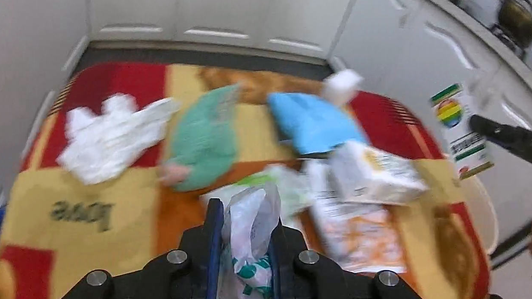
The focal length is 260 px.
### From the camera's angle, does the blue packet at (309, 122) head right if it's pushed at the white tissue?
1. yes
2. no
2

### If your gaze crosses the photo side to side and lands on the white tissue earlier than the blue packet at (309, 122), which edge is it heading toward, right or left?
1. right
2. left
1

